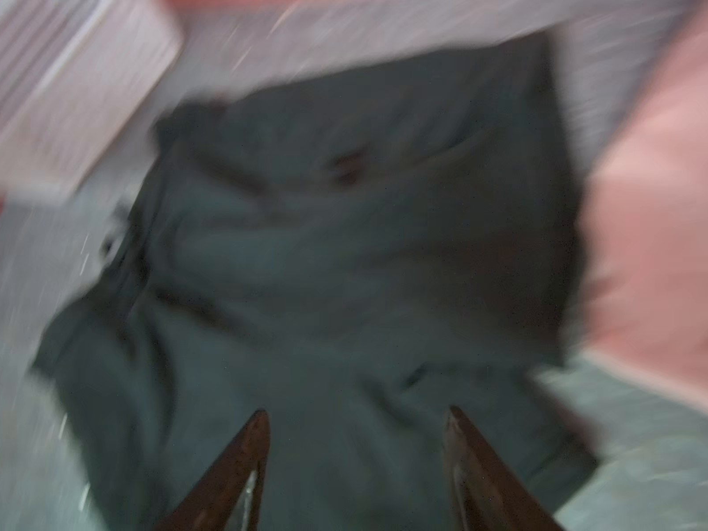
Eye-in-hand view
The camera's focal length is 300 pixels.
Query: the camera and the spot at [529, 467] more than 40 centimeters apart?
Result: no
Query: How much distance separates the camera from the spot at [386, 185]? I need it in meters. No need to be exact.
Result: Roughly 0.27 meters.
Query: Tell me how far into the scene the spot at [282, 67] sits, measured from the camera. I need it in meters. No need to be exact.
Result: The spot at [282, 67] sits about 0.37 meters away.
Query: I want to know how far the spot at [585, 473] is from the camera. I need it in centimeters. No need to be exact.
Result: The depth is 19 centimeters.
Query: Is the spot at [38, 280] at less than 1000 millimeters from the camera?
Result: yes
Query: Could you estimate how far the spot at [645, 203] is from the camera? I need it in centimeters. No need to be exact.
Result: I'd say 20 centimeters.
